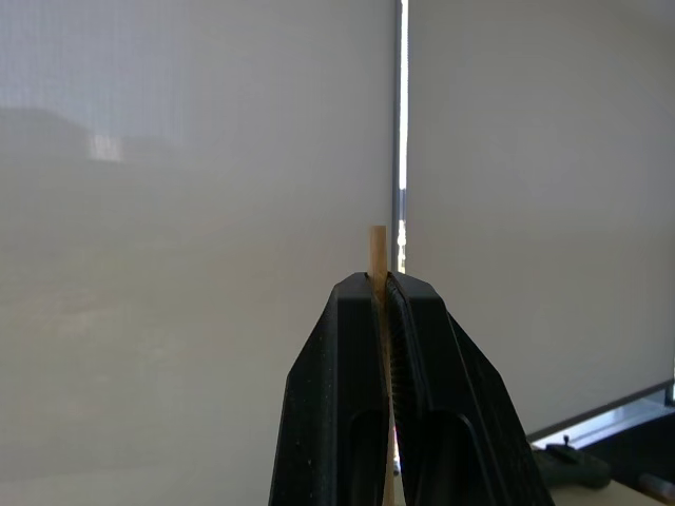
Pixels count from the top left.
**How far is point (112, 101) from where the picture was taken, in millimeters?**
About 419 millimeters.

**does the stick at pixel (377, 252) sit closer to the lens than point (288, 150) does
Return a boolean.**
True

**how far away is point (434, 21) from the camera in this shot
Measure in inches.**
About 23.1 inches.

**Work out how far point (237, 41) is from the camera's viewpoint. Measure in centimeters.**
About 47.1 centimeters.

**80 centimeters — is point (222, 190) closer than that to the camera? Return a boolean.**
True

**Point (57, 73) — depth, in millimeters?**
About 394 millimeters.

